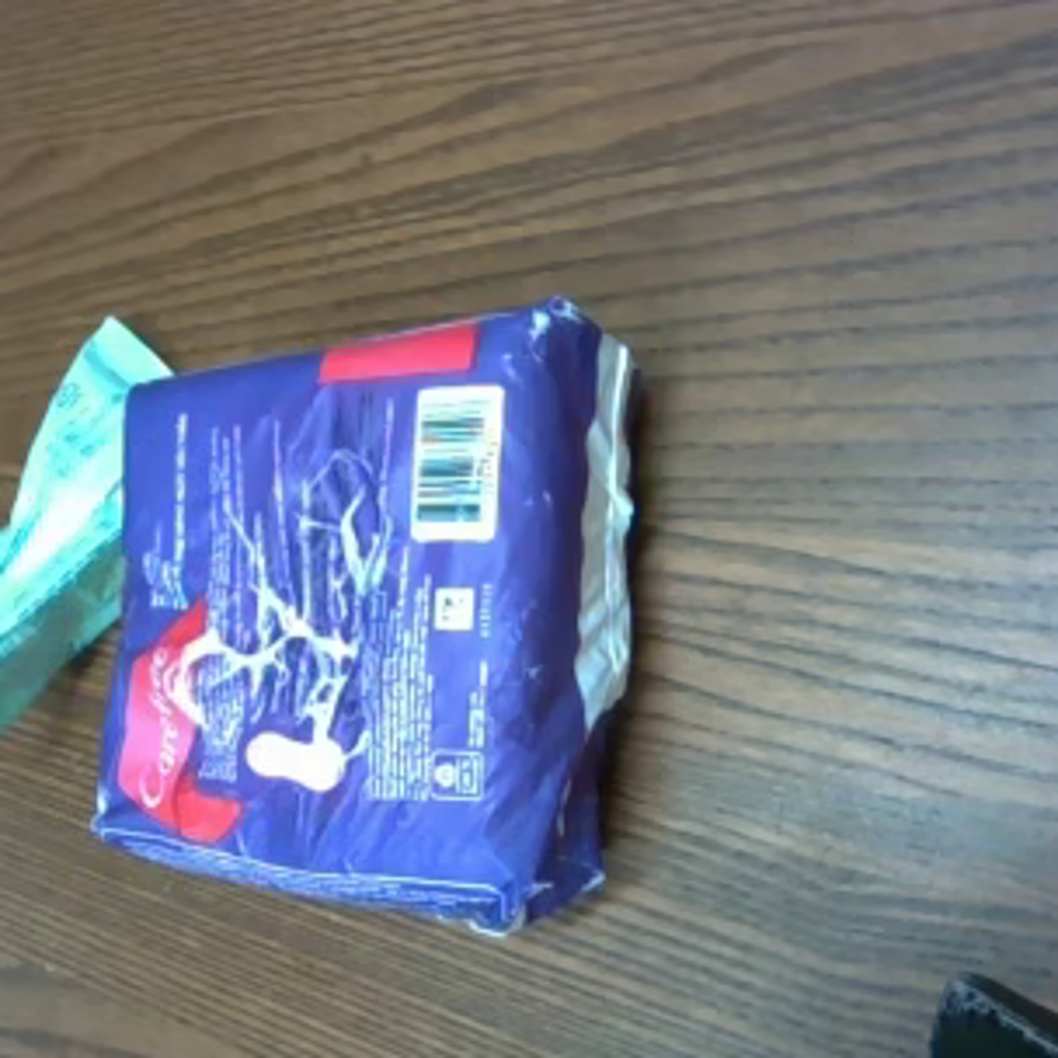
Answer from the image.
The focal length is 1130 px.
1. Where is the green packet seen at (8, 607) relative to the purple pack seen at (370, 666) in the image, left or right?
left
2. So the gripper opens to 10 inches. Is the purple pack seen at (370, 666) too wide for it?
No.
